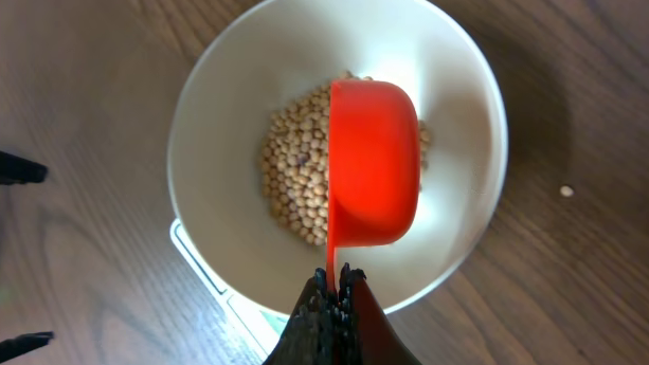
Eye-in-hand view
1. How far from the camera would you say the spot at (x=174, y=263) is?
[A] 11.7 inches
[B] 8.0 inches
A
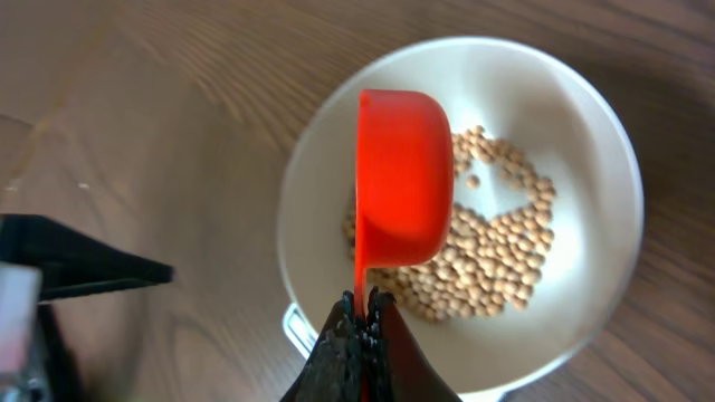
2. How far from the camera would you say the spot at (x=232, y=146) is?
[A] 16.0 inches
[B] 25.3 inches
A
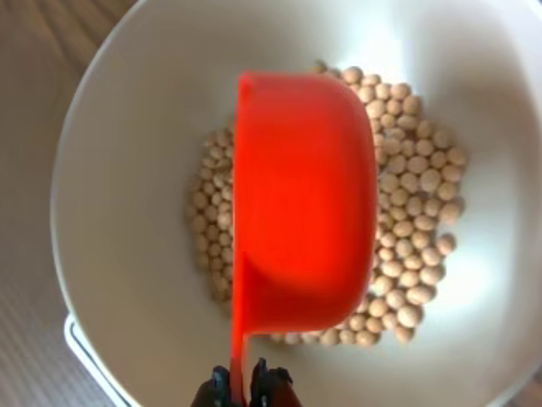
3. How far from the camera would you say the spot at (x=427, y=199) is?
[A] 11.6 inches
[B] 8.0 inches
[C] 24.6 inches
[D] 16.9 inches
B
